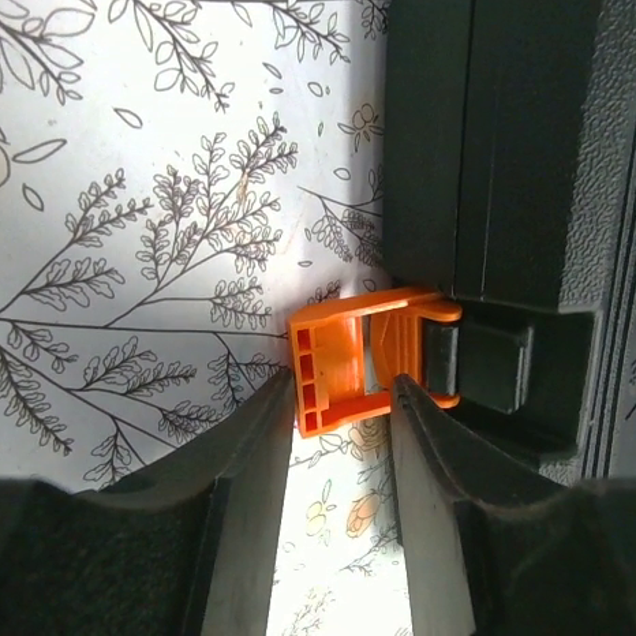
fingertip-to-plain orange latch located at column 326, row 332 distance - 0.6in
